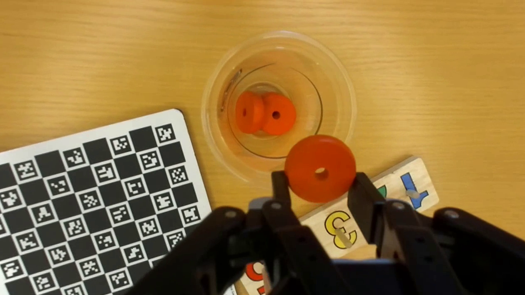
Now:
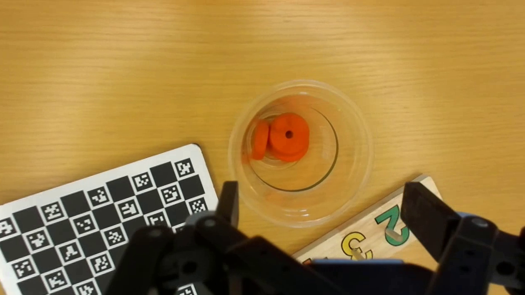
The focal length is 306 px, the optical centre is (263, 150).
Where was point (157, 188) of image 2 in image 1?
[136, 153]
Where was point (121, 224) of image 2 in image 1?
[97, 188]
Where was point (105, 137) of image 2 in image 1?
[85, 97]
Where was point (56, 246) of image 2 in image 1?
[28, 207]
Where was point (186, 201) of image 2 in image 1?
[165, 168]
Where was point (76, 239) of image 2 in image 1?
[50, 200]
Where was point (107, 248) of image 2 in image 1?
[82, 212]
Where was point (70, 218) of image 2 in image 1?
[44, 178]
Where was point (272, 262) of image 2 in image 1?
on the gripper
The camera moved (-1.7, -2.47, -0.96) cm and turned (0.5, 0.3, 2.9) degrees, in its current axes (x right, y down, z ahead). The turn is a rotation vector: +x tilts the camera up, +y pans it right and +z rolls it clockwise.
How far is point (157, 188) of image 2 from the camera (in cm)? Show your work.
Match in image 1: (136, 153)
Lens distortion: small
Corrected for the turn = (136, 153) rotated by (-0.5, -0.3, -2.9) degrees = (134, 162)
Shift in y = 162 - 188 = -26 px
Pixels from centre = 162 - 150 = 12 px
Depth = (focal length × move down - pixels from centre × move ahead) / shift = (306 × (-2.47) - 12 × (-0.96)) / (-26) = (-755.82 - (-11.52)) / (-26) = -744.3 / (-26) = 28.6 cm
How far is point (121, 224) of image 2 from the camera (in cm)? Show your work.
Match in image 1: (97, 188)
Lens distortion: small
Corrected for the turn = (97, 188) rotated by (-0.5, -0.3, -2.9) degrees = (97, 199)
Shift in y = 199 - 224 = -25 px
Pixels from centre = 199 - 150 = 49 px
Depth = (focal length × move down - pixels from centre × move ahead) / shift = (306 × (-2.47) - 49 × (-0.96)) / (-25) = (-755.82 - (-47.04)) / (-25) = -708.78 / (-25) = 28.4 cm
